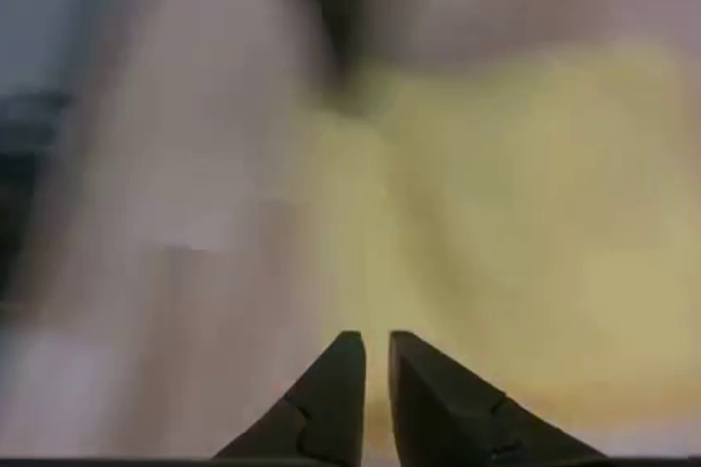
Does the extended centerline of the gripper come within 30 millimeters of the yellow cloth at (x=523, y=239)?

no

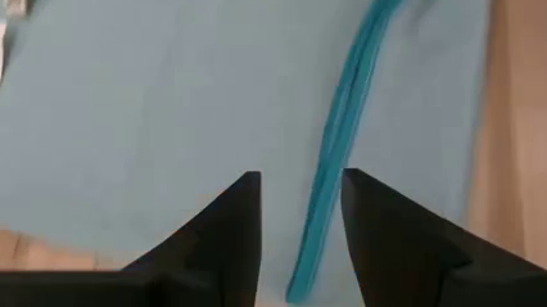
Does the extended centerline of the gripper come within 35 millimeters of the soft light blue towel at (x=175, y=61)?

no

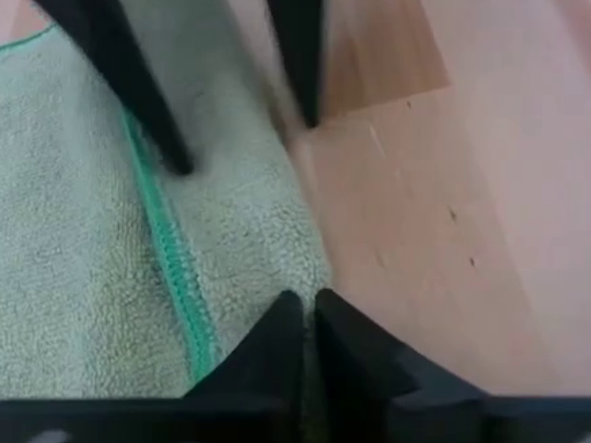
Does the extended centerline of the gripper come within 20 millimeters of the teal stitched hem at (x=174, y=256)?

no

